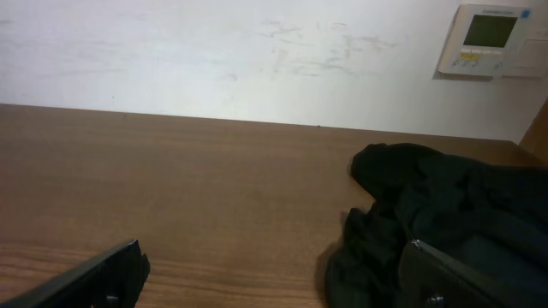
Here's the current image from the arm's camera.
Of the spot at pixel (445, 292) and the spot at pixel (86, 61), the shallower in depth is the spot at pixel (445, 292).
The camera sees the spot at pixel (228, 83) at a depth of 58.6cm.
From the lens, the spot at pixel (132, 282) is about 8.9cm away.
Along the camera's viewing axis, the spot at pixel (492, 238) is 28.4cm out.
